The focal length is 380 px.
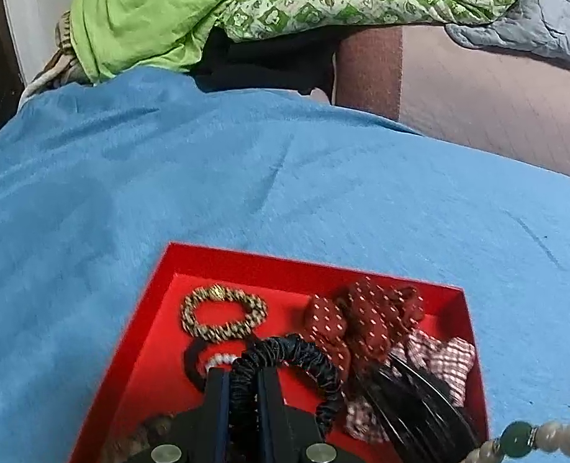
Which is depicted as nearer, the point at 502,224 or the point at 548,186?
the point at 502,224

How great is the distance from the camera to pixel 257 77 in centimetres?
59.8

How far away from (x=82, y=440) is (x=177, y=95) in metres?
0.506

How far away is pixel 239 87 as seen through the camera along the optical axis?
0.586 meters

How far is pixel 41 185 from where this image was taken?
1.228 feet

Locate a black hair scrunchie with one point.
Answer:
(295, 363)

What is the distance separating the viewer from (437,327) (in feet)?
0.917

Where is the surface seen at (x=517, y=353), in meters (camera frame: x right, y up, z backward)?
(0.198, -0.093, -0.265)

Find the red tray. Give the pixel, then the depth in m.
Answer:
(135,363), 0.227 m

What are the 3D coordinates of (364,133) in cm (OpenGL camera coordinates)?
(11.4, 14.1, -52.7)

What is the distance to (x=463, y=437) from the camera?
0.166 meters

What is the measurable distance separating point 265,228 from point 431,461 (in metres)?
0.241

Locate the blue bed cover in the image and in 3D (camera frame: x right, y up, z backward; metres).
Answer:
(310, 188), at (0.027, 0.045, -0.404)

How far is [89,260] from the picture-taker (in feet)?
0.979

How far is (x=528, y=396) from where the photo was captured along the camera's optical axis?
0.234 m

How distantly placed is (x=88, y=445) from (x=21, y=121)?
1.845ft

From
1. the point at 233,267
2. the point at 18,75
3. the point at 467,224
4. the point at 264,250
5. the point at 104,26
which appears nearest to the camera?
the point at 233,267

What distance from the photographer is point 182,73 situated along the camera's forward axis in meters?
0.581

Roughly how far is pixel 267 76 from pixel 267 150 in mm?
217

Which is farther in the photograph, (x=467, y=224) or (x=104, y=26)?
(x=104, y=26)
